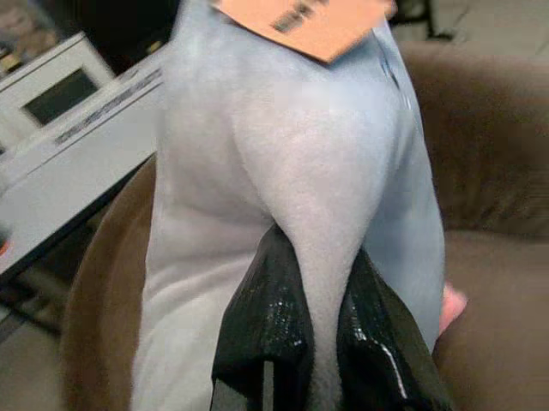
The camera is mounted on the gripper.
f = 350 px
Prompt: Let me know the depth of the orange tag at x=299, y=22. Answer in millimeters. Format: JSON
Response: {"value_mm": 110}

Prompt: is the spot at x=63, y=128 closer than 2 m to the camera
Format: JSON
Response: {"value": true}

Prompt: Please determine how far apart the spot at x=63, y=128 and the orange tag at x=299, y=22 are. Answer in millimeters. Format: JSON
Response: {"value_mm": 1075}

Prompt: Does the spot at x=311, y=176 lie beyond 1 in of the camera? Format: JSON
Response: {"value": true}

